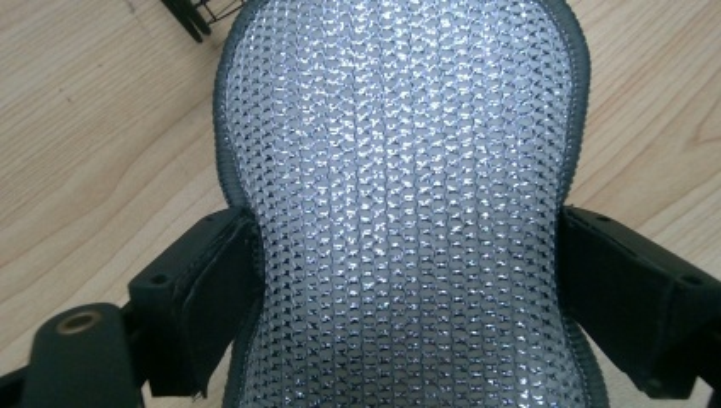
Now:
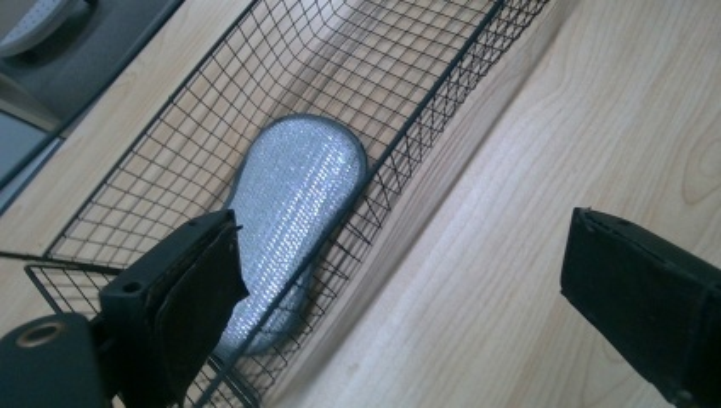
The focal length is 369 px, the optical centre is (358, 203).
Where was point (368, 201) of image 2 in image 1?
out of view
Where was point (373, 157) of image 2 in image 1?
out of view
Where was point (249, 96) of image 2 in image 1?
out of view
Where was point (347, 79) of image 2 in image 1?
out of view
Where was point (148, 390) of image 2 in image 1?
on the gripper
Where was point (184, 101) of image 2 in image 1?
out of view
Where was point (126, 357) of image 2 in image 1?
on the gripper
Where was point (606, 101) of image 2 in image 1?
out of view
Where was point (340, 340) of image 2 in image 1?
out of view
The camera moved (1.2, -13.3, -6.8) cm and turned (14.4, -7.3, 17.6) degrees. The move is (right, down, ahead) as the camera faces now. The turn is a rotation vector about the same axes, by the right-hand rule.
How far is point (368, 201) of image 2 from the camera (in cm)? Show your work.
Same point in image 1: out of view, so can't triangulate
Estimated depth ≈ 25.4 cm
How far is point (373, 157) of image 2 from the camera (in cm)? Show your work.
Same point in image 1: out of view, so can't triangulate
Estimated depth ≈ 26.6 cm
